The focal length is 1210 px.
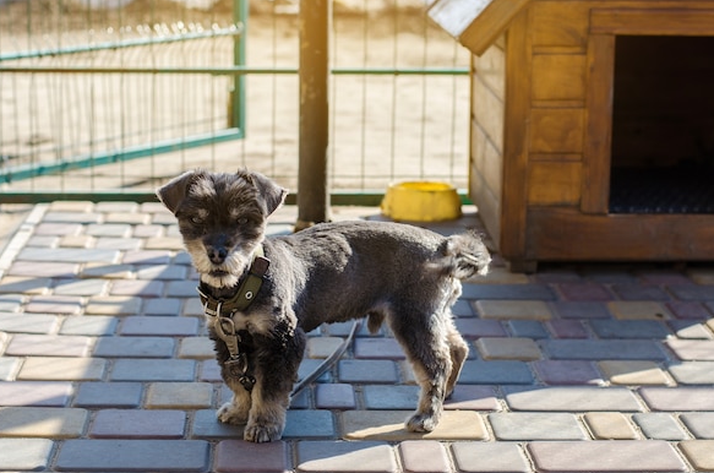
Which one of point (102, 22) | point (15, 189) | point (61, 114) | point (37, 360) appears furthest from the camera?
point (102, 22)

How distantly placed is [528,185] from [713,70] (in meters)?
2.60

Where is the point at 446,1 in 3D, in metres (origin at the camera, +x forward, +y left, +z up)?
(7.31, -0.54, 1.42)

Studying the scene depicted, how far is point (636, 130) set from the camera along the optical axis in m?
8.61

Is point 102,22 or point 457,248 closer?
point 457,248

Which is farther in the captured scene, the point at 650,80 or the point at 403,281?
the point at 650,80

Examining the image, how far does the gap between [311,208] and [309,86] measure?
2.42 feet

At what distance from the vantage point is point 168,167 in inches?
362

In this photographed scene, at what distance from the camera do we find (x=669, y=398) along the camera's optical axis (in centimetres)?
505

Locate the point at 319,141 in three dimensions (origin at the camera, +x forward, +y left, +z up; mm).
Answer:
(7164, 225, 562)

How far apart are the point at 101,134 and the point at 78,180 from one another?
1.65m

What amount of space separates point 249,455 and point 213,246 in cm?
83

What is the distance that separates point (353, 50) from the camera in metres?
14.4

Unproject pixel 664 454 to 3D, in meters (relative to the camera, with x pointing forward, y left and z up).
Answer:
(4.50, -1.14, -0.81)

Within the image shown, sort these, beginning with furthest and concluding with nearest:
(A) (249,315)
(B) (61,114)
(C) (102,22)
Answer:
(C) (102,22), (B) (61,114), (A) (249,315)

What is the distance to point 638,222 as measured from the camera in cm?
670

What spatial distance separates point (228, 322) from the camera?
4399 millimetres

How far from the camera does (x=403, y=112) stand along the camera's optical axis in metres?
11.5

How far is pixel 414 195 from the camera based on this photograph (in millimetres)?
7630

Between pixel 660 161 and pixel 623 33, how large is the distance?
227 centimetres

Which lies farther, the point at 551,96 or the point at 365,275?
the point at 551,96

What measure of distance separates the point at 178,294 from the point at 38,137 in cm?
423

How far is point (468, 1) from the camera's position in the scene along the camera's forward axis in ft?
22.2
